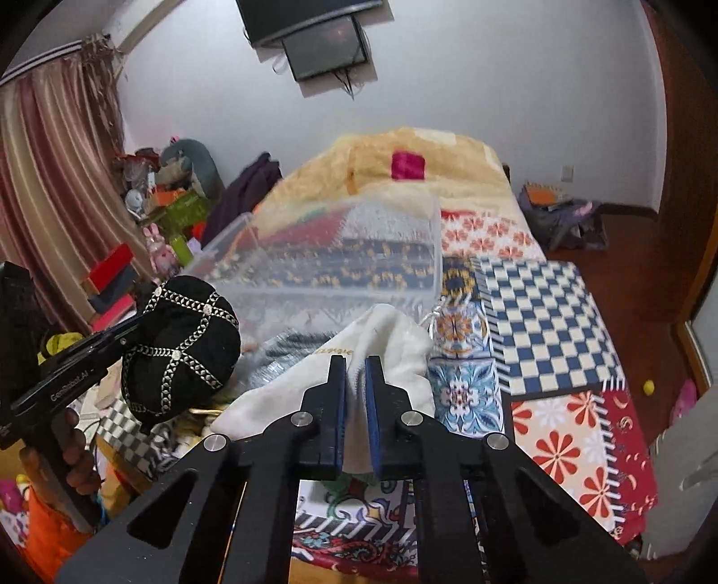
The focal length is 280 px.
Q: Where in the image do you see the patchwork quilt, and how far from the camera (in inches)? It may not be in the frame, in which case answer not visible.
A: 539,315, 8.5 inches
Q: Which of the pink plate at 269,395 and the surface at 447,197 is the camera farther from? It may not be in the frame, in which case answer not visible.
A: not visible
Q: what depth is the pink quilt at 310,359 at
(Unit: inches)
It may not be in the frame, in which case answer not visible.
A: not visible
